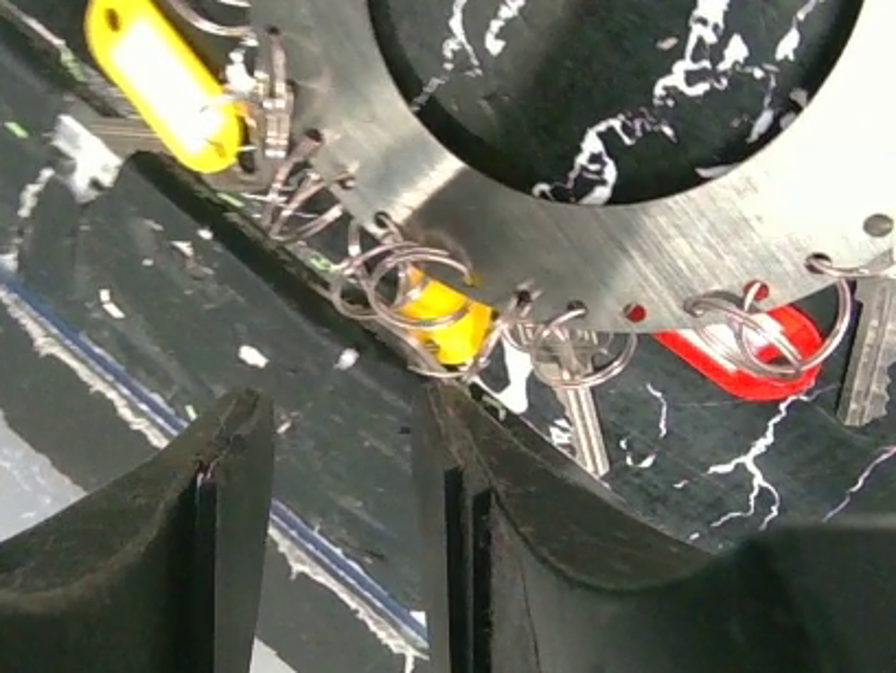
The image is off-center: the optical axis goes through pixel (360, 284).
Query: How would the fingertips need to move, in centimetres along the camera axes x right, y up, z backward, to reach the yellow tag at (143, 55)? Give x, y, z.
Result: (-4.2, 6.9, -4.9)
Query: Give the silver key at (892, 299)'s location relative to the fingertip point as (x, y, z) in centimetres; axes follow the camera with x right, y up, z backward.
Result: (10.7, 1.4, -0.9)
